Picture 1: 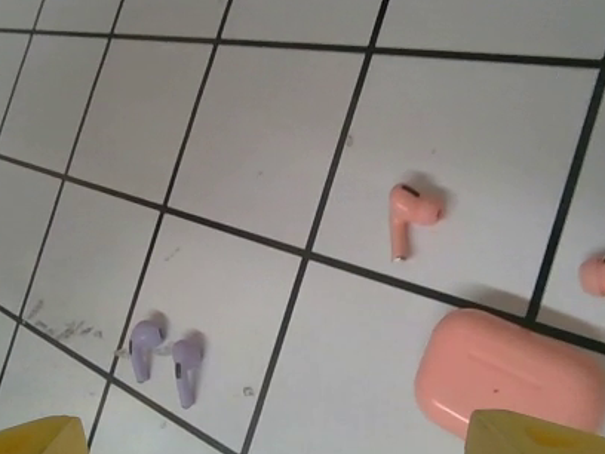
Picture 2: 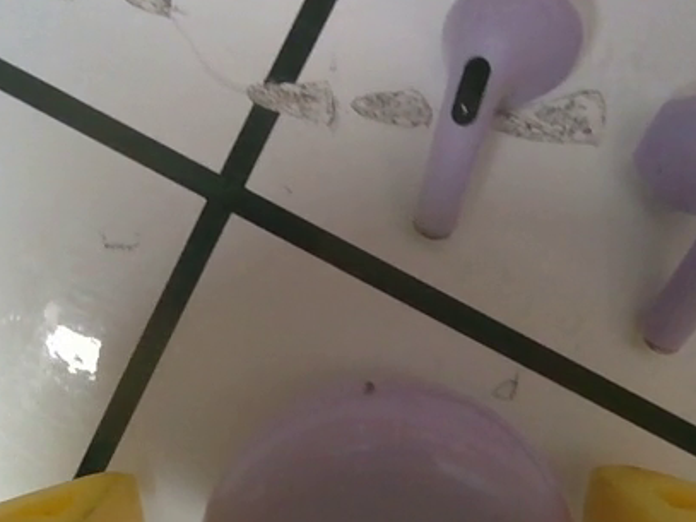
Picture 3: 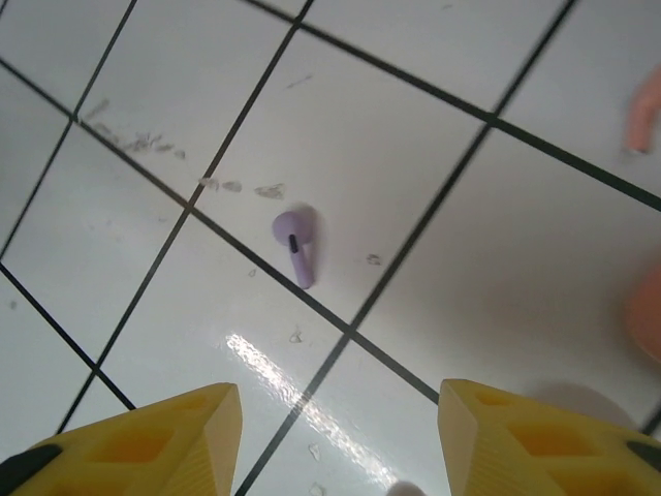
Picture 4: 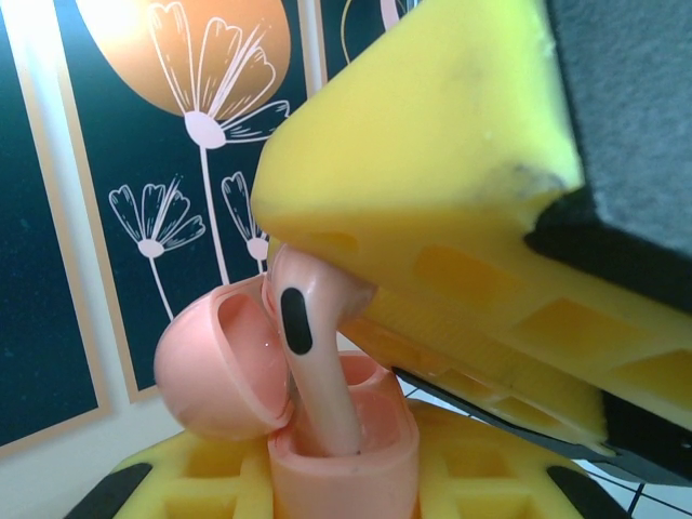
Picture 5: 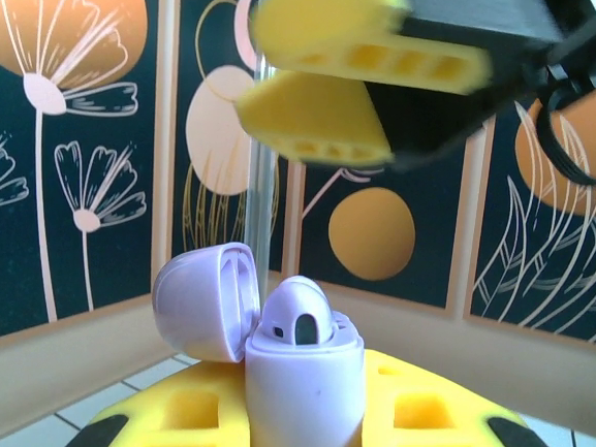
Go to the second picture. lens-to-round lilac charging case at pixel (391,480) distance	3.1 inches
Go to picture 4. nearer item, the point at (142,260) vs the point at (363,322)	The point at (363,322)
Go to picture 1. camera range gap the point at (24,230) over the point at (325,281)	5.1 inches
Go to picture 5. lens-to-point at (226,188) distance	32.5 inches
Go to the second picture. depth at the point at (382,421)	3.2 inches
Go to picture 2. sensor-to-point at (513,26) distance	3.2 inches
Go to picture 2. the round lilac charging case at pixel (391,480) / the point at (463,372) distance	0.9 inches
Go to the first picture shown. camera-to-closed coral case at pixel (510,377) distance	7.8 inches
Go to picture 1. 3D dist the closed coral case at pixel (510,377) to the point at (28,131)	14.4 inches
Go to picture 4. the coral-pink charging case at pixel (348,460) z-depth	2.2 inches
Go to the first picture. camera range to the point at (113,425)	12.4 inches
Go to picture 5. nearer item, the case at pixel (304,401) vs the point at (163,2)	The case at pixel (304,401)
